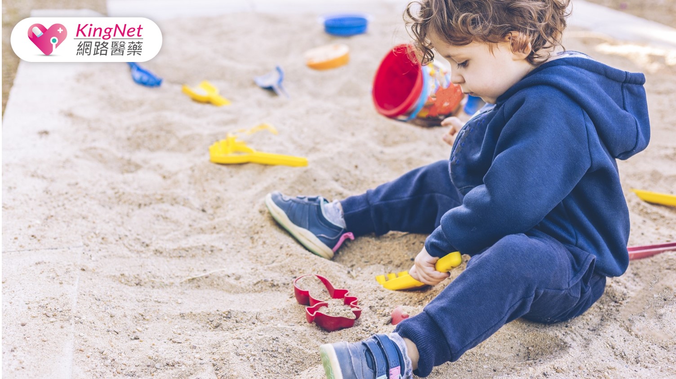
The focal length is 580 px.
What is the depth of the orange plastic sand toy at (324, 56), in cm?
318.0
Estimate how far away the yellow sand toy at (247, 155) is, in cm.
220.9
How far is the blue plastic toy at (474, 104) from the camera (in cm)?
267.8
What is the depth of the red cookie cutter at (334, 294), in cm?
141.6
